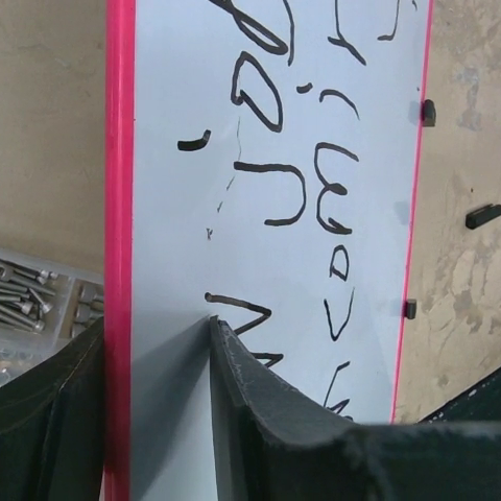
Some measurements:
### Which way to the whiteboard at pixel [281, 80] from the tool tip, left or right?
right

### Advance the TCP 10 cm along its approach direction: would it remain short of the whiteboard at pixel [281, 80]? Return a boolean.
False

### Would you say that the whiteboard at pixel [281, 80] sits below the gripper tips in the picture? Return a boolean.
False

